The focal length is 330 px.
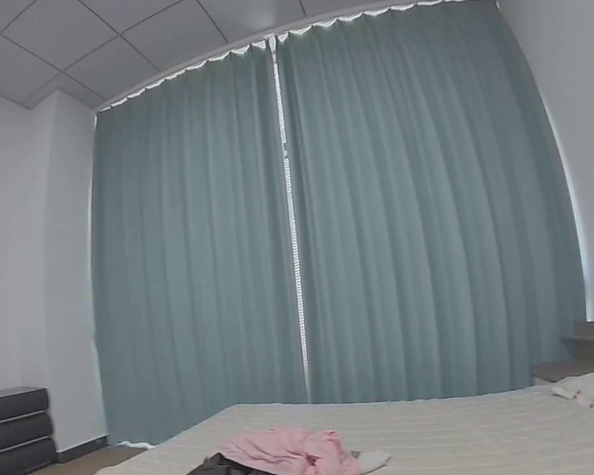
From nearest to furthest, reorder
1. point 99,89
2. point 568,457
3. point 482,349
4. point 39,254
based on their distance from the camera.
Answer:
point 568,457 < point 482,349 < point 39,254 < point 99,89

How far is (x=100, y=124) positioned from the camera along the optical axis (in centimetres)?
273.7

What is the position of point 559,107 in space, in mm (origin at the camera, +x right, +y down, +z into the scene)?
(1470, -817, 1628)

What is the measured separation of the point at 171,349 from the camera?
206.3cm

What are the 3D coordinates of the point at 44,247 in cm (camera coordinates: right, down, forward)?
(-177.3, -1.7, 203.1)

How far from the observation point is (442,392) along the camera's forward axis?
5.277ft

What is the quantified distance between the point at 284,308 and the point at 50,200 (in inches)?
74.71

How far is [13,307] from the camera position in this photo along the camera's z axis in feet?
6.504

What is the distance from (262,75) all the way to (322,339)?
6.111ft

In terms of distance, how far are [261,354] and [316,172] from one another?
1.150 meters

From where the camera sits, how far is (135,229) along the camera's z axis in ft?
7.715

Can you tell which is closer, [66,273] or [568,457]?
[568,457]

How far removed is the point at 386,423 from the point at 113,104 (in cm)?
319.1

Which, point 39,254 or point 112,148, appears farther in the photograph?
point 112,148

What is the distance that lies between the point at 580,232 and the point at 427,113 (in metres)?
1.116

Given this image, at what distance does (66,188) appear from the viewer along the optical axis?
2320 mm

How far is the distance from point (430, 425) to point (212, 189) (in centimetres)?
188.0

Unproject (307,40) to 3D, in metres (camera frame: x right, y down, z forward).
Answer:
(0.088, -1.436, 2.342)

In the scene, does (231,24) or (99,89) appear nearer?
(231,24)

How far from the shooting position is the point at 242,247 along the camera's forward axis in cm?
207.6

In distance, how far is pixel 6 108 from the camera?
222.8 centimetres

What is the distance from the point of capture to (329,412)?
1.313 m

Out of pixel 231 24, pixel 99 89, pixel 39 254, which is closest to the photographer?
pixel 39 254
